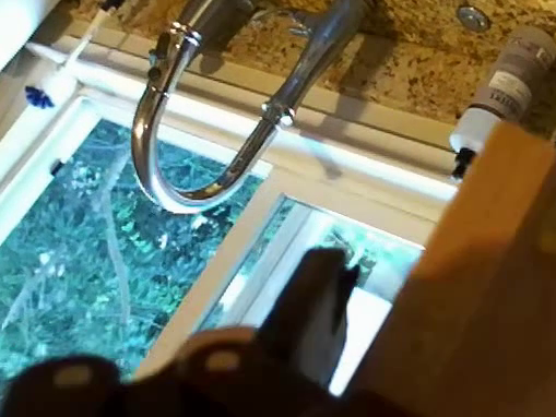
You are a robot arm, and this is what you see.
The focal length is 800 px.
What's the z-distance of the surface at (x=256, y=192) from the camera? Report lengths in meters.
I'd say 1.241m.
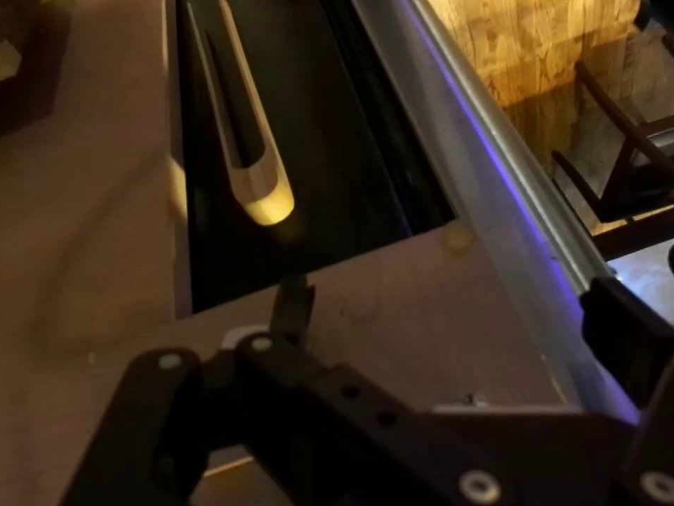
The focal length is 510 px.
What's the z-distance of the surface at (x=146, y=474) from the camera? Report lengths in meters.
I'd say 0.080m.
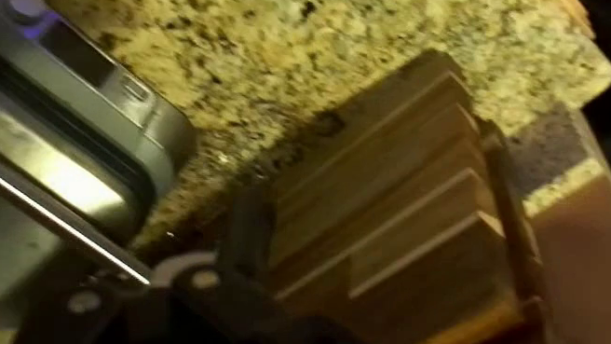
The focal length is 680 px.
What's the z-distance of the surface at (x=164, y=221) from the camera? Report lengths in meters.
I'd say 0.767m.
